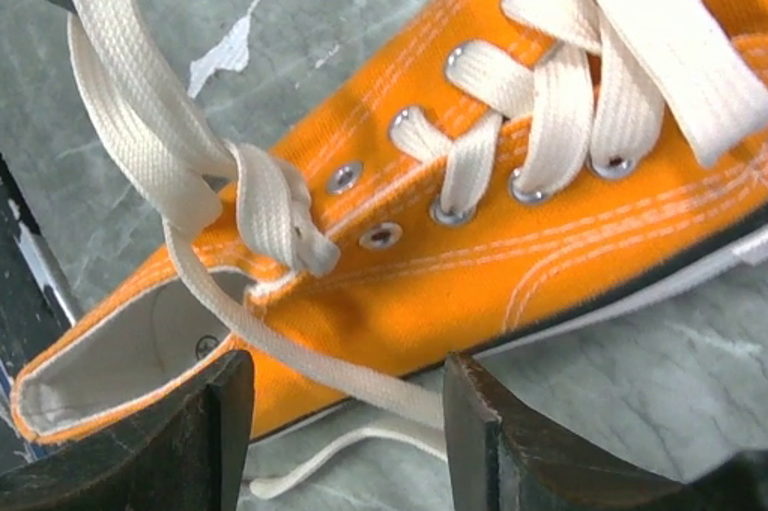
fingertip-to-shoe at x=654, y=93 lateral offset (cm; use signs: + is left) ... -5.4
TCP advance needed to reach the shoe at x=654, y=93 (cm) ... 1.6
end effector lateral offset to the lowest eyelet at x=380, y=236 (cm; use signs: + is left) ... -0.7
